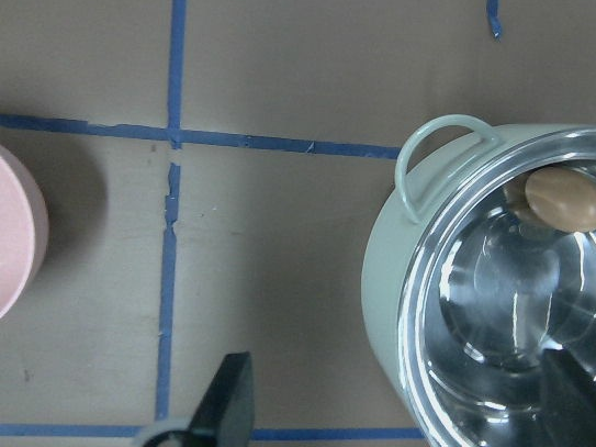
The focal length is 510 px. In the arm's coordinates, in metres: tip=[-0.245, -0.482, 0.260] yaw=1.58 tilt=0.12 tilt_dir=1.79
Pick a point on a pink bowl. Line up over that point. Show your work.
Pink bowl: at (25, 199)
Going straight down, the gripper lands at: (333, 229)
Gap right in the image: about -0.205 m
Gap up in the image: about 0.037 m
Image right, in the arm's axes = (cos(yaw), sin(yaw)) = (cos(1.58), sin(1.58)) = (-0.009, 1.000)
Image up, in the arm's axes = (-sin(yaw), cos(yaw)) = (-1.000, -0.009)
Move = gap right * image right + gap up * image up = -0.205 * (-0.009, 1.000) + 0.037 * (-1.000, -0.009) = (-0.035, -0.205) m
Target = tip + move = (-0.245, -0.482) + (-0.035, -0.205) = (-0.280, -0.687) m
Length of the move = sqrt((-0.035)^2 + (-0.205)^2) = 0.208 m
Lined up already (within 0.02 m)? 0.208 >= 0.02, so no
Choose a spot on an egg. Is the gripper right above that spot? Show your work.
Egg: at (564, 199)
Going straight down, the gripper lands at: (333, 229)
Gap right in the image: about 0.164 m
Gap up in the image: about 0.029 m
Image right, in the arm's axes = (cos(yaw), sin(yaw)) = (cos(1.58), sin(1.58)) = (-0.009, 1.000)
Image up, in the arm's axes = (-sin(yaw), cos(yaw)) = (-1.000, -0.009)
Move = gap right * image right + gap up * image up = 0.164 * (-0.009, 1.000) + 0.029 * (-1.000, -0.009) = (-0.030, 0.164) m
Target = tip + move = (-0.245, -0.482) + (-0.030, 0.164) = (-0.275, -0.318) m
Length of the move = sqrt((-0.030)^2 + 0.164^2) = 0.167 m
Lined up (within 0.02 m)? 0.167 >= 0.02, so no
